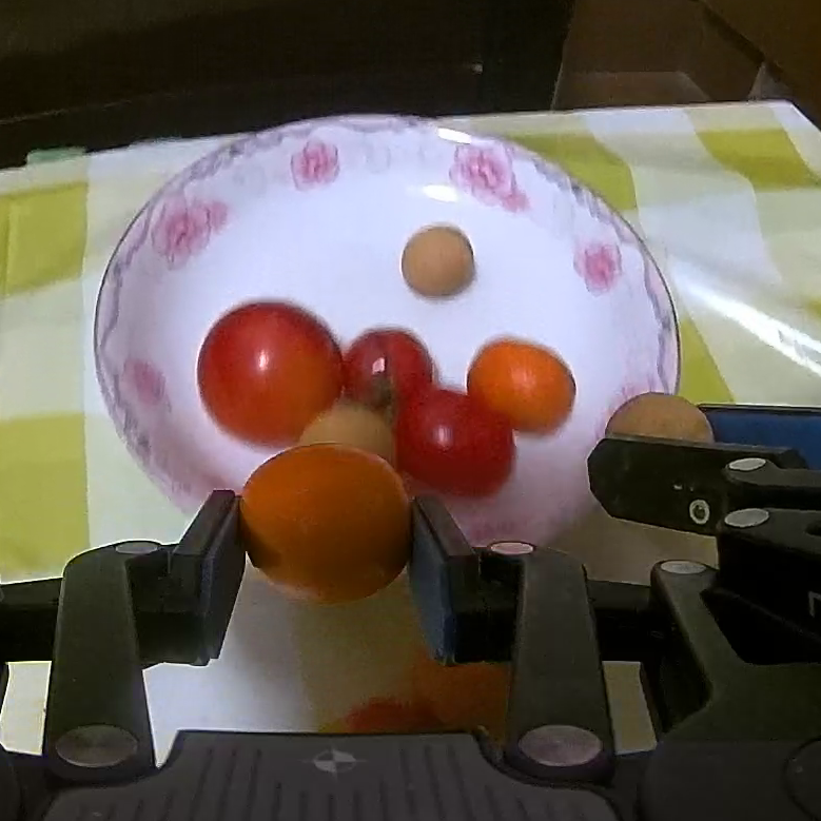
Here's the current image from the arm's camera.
Is it true that the big red tomato at (270, 371) is anywhere but the left half of the image?
no

After the wrist spins the camera half a turn around its viewing axis, where would the big red tomato at (270, 371) be relative to the small orange tomato at (521, 385): right or left?
right

